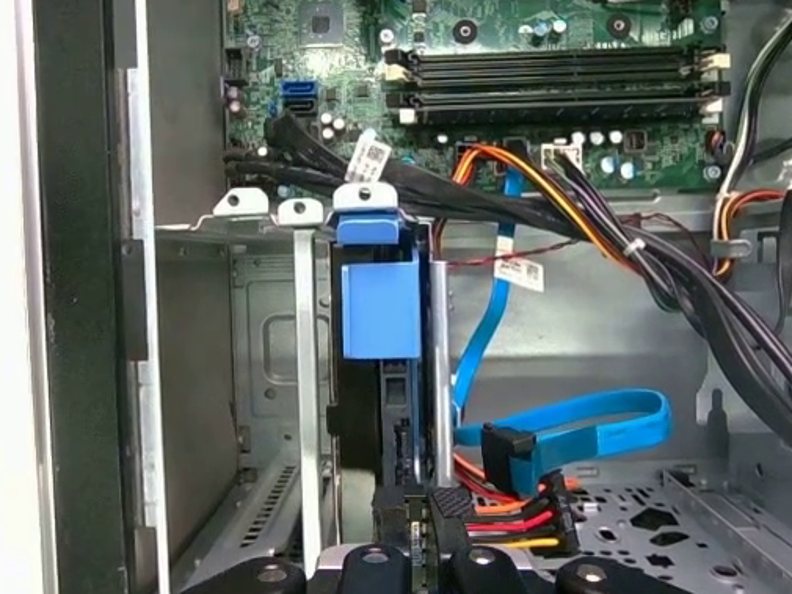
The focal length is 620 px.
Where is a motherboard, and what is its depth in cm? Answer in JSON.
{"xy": [438, 21], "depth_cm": 30.8}
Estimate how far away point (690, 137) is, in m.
0.305
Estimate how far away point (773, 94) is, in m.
0.309
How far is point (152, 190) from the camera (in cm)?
16.4
